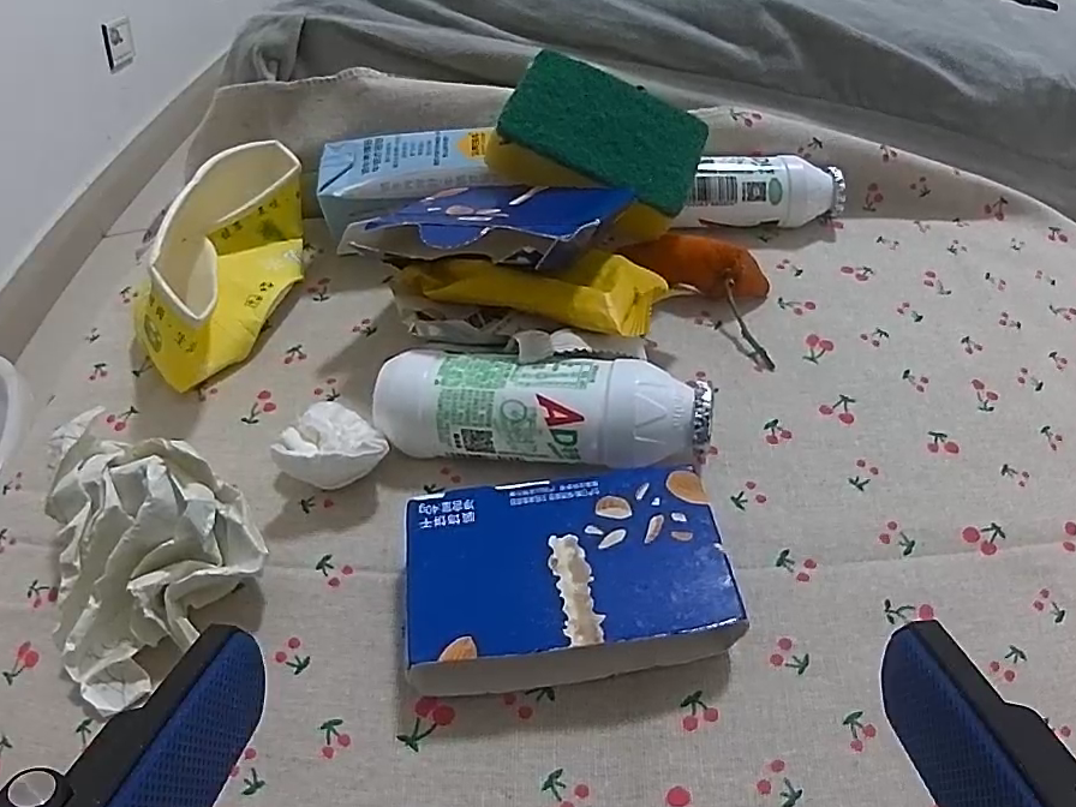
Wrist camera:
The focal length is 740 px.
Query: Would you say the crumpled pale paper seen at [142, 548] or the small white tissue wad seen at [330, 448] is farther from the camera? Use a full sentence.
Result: For the crumpled pale paper seen at [142, 548] versus the small white tissue wad seen at [330, 448], the deeper object is the small white tissue wad.
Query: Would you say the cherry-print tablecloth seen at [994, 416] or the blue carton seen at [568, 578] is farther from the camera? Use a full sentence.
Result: For the cherry-print tablecloth seen at [994, 416] versus the blue carton seen at [568, 578], the deeper object is the cherry-print tablecloth.
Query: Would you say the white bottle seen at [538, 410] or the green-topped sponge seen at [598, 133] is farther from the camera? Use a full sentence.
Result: For the white bottle seen at [538, 410] versus the green-topped sponge seen at [598, 133], the deeper object is the green-topped sponge.
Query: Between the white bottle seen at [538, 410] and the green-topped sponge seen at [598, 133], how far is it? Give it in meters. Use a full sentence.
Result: Measured point to point, the green-topped sponge seen at [598, 133] and the white bottle seen at [538, 410] are 0.131 m apart.
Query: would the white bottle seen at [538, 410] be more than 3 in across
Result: no
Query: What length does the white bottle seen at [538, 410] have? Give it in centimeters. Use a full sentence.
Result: End to end, the white bottle seen at [538, 410] spans about 11.3 cm.
